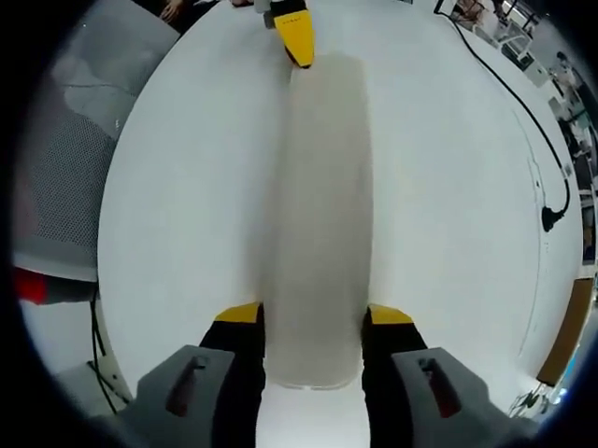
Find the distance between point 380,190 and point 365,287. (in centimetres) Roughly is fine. about 7 cm
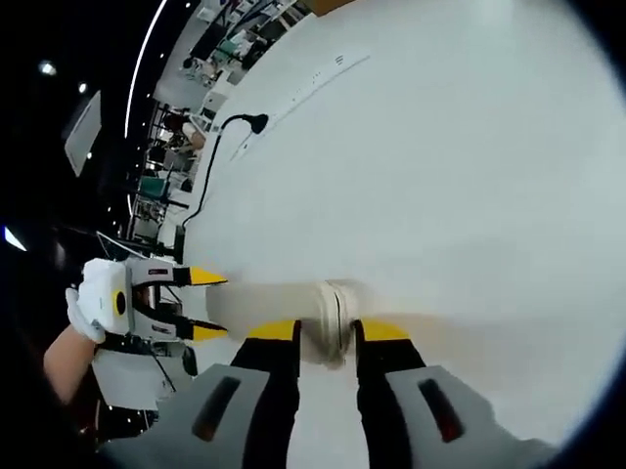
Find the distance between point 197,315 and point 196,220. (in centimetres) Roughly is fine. about 27 cm
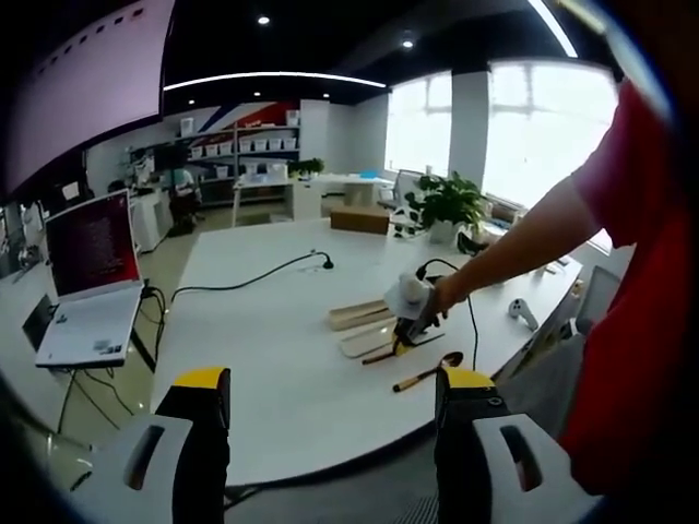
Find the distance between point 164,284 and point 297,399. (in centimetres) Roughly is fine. about 255 cm
